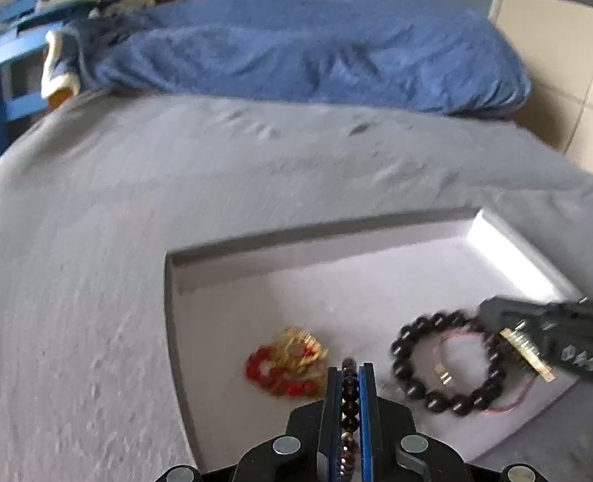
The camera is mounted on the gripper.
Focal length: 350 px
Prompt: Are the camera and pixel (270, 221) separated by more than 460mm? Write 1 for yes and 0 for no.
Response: 0

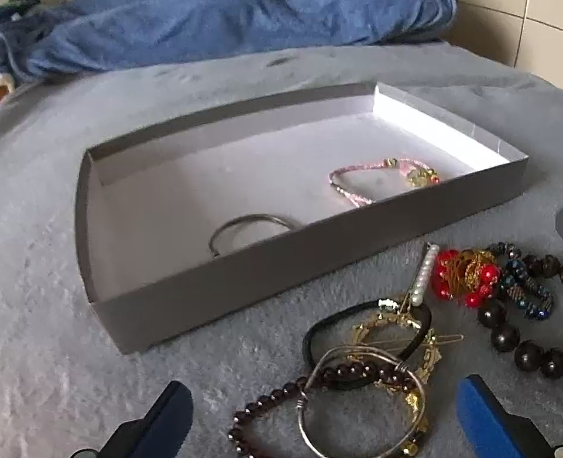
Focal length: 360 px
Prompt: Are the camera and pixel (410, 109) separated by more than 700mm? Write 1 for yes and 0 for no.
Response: 0

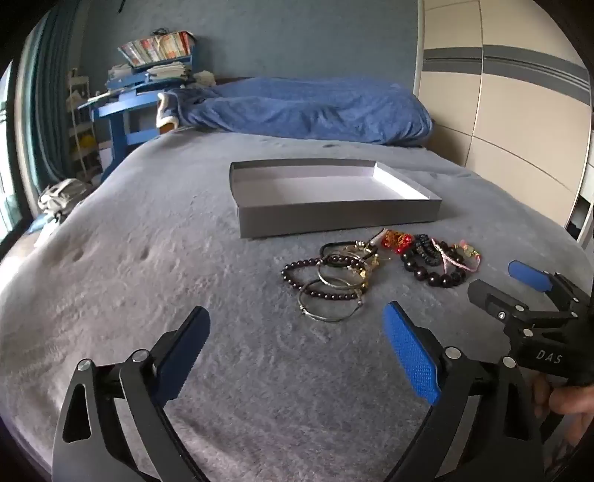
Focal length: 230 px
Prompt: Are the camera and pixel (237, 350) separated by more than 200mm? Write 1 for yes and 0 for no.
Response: 0

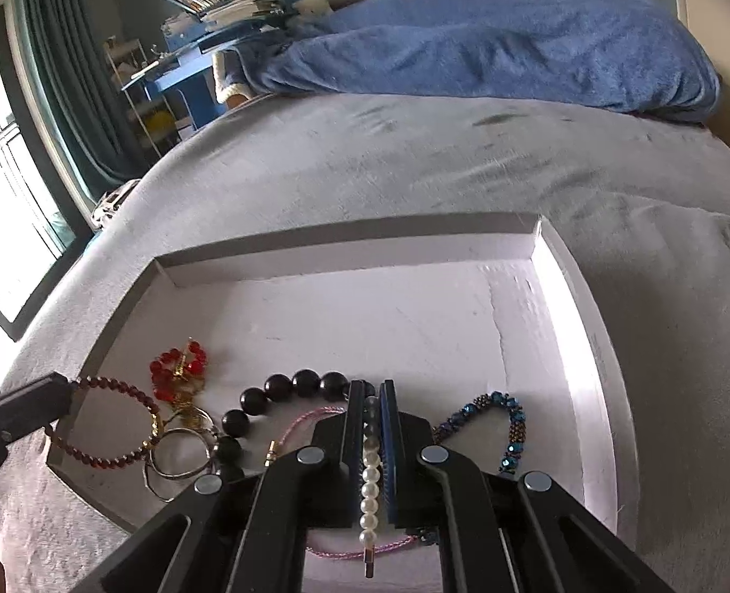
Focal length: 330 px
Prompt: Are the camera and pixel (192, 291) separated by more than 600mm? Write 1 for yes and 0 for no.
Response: 0

